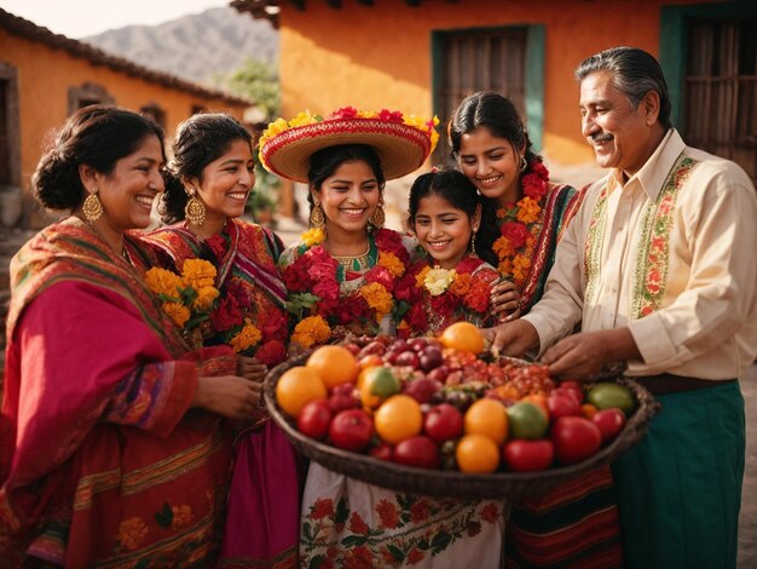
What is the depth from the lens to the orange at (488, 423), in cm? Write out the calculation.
Edges: (497, 400), (497, 443)
Physical size across the line of sight ~ 13.8 cm
Apparent size = 443 - 400 = 43 px
Focal length ~ 670 px
Distance = focal length * physical size / apparent size = 670 * 13.8 / 43 = 215.0 cm
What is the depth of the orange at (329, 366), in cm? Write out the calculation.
Edges: (318, 348), (351, 382)
Physical size across the line of sight ~ 17.5 cm
Apparent size = sqrt((351 - 318)**2 + (382 - 348)**2) = 47 px
Distance = focal length * physical size / apparent size = 670 * 17.5 / 47 = 249.5 cm
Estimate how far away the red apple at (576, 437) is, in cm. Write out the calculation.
Edges: (551, 438), (602, 438)
Physical size across the line of sight ~ 16.0 cm
Apparent size = 602 - 551 = 51 px
Distance = focal length * physical size / apparent size = 670 * 16.0 / 51 = 210.2 cm
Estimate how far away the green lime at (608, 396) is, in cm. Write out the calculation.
Edges: (586, 394), (634, 401)
Physical size across the line of sight ~ 17.9 cm
Apparent size = sqrt((634 - 586)**2 + (401 - 394)**2) = 49 px
Distance = focal length * physical size / apparent size = 670 * 17.9 / 49 = 244.8 cm
